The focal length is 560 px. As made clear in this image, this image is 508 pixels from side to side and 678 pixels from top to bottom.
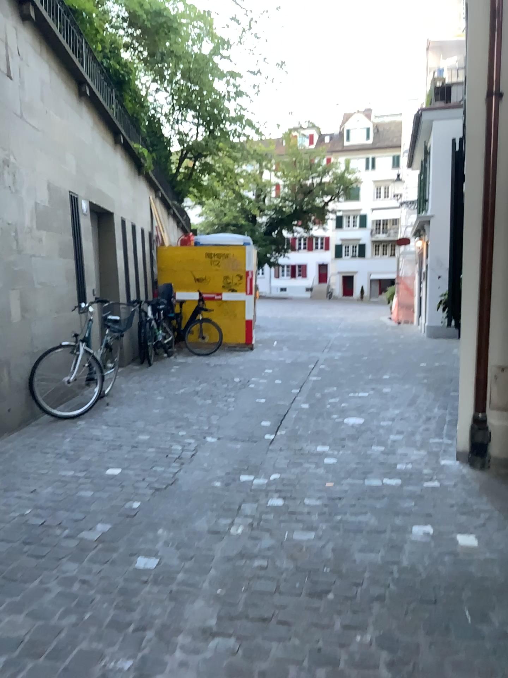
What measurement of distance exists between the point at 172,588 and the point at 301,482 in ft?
4.87

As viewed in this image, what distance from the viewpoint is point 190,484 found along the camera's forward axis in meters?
3.63

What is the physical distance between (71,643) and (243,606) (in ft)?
2.16

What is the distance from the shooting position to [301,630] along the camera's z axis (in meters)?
2.09

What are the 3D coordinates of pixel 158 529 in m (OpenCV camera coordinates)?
(-0.49, 1.03, 2.94)

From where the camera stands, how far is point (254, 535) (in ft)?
9.56

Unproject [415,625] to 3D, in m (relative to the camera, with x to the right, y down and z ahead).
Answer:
(0.61, 1.10, 2.11)

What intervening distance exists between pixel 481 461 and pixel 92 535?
8.39 feet

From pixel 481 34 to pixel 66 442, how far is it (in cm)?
418

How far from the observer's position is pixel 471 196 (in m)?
3.79

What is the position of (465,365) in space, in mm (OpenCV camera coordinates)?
(1435, 229, 3805)

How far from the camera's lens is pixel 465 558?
8.54 feet

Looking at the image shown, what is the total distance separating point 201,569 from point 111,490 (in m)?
1.11

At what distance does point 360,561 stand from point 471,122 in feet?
9.55

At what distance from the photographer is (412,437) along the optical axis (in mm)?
4621

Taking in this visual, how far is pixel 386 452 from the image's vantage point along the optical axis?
424 centimetres

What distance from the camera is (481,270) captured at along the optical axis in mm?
3656

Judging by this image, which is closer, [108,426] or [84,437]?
[84,437]

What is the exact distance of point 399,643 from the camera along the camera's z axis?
6.57ft
